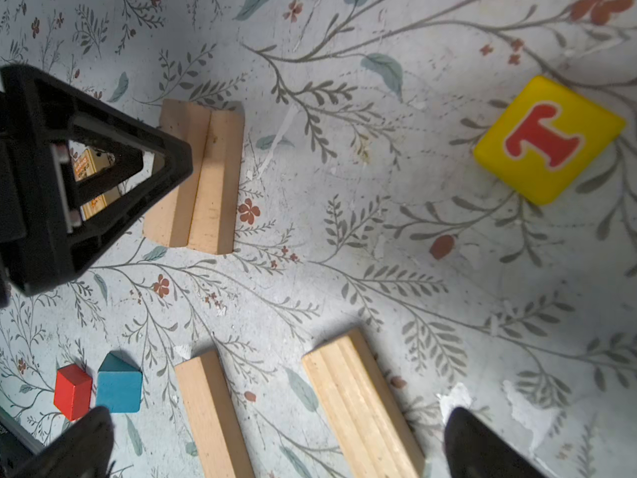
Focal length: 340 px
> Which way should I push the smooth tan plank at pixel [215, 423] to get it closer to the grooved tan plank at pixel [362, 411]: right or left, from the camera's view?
Right.
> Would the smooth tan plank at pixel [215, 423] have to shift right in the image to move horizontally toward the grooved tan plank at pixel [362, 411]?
Yes.
